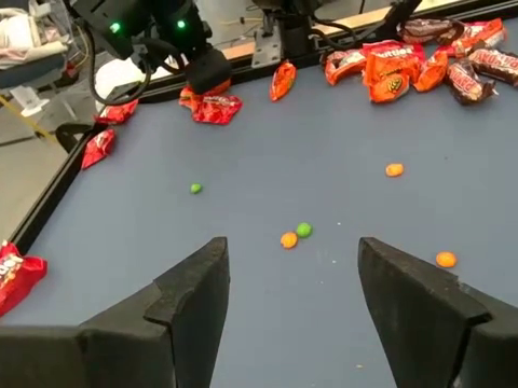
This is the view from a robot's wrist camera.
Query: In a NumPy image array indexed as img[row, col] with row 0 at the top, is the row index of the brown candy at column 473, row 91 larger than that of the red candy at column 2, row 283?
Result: No.
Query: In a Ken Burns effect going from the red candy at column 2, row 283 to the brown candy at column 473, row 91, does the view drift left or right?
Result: Right.
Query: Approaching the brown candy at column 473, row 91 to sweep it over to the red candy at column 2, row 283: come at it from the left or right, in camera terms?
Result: Right.
